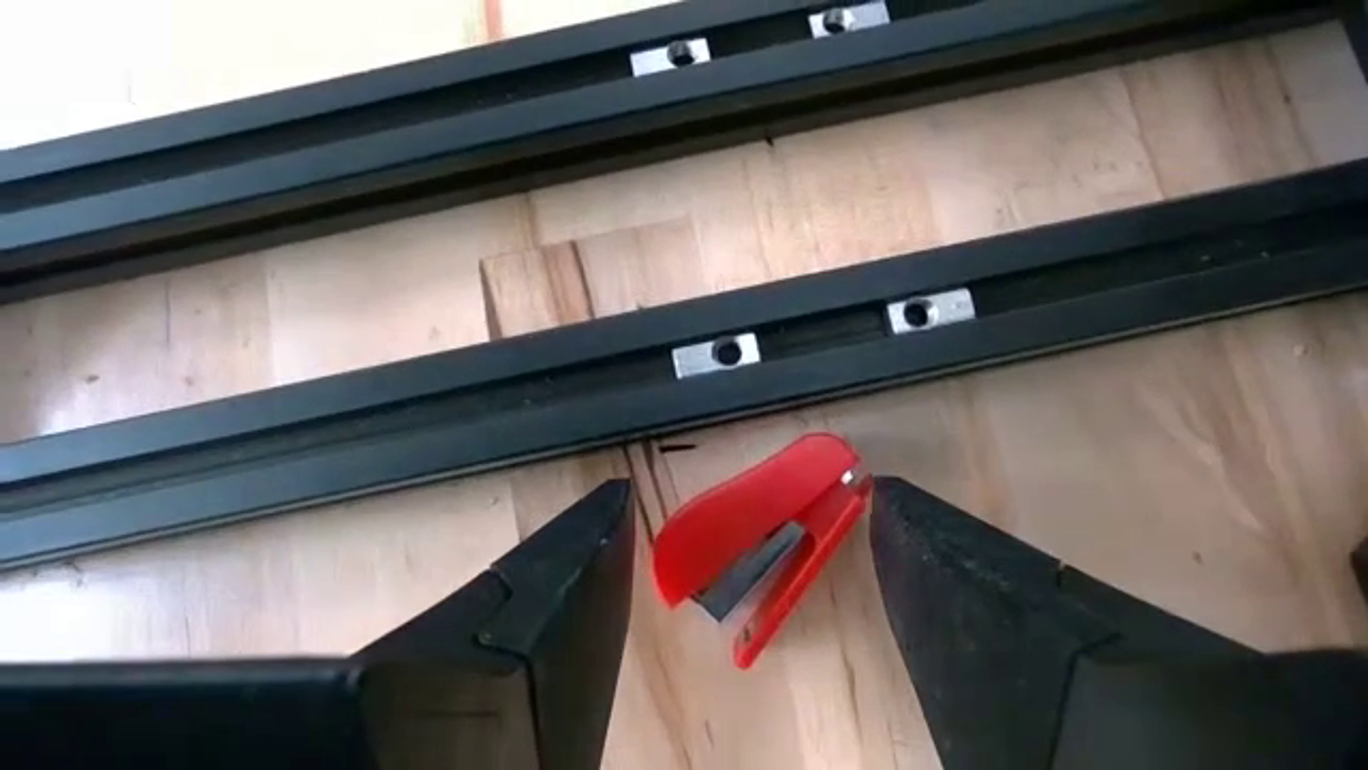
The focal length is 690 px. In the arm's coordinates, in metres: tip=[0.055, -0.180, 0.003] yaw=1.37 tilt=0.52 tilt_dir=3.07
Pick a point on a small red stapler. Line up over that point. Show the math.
Small red stapler: at (762, 544)
Where the gripper would land: (763, 502)
Offset right in the image ~ -0.001 m
Offset up in the image ~ -0.007 m
Image right, in the arm's axes = (cos(yaw), sin(yaw)) = (cos(1.37), sin(1.37)) = (0.199, 0.980)
Image up, in the arm's axes = (-sin(yaw), cos(yaw)) = (-0.980, 0.199)
Move = offset right * image right + offset up * image up = -0.001 * (0.199, 0.980) + (-0.007) * (-0.980, 0.199) = (0.007, -0.002) m
Target = tip + move = (0.055, -0.180) + (0.007, -0.002) = (0.062, -0.182) m
Length of the move = sqrt(0.007**2 + (-0.002)**2) = 0.007 m
Lined up before moving (within 0.02 m)? 0.007 < 0.02, so yes
